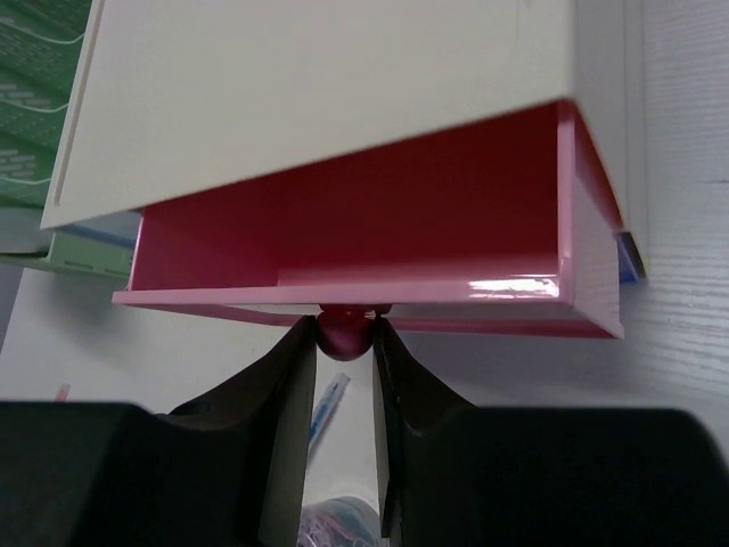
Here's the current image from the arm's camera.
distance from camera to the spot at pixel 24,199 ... 52 centimeters
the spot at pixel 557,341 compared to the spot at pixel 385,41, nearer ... the spot at pixel 385,41
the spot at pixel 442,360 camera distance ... 25 centimeters
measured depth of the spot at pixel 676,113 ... 20 centimeters
